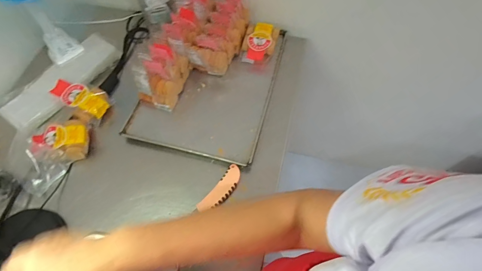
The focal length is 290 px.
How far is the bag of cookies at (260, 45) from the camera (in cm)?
77.3
